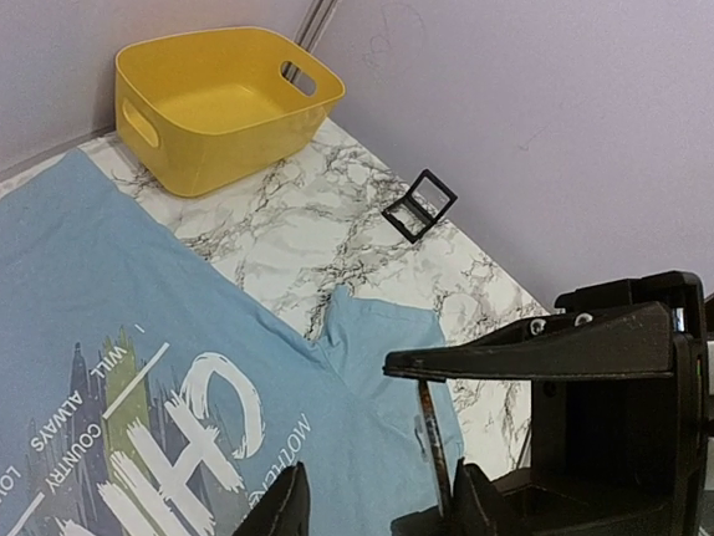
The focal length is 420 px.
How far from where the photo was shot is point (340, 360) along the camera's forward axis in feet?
1.503

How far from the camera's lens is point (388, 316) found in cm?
52.9

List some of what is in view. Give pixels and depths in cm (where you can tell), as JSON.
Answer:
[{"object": "brooch", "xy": [432, 439]}, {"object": "yellow bin", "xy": [220, 103], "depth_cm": 62.0}]

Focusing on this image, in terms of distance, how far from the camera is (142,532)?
26.8cm

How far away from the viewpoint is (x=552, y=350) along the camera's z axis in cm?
9.6

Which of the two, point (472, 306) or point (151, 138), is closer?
point (151, 138)

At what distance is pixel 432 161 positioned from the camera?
2.474 feet

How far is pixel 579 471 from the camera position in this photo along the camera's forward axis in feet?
0.408

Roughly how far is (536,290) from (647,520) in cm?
73.0

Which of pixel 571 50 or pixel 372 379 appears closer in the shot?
pixel 372 379

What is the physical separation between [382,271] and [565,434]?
44.7 centimetres

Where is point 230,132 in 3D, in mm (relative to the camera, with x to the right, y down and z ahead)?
(-135, -143, 416)

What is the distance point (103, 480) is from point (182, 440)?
8.2 cm

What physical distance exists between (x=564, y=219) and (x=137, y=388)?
682 mm

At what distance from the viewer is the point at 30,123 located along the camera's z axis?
0.381 metres

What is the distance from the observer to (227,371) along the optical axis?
391mm

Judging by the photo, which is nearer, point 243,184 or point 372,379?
point 372,379

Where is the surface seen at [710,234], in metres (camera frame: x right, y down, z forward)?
(0.589, -0.056, 0.525)
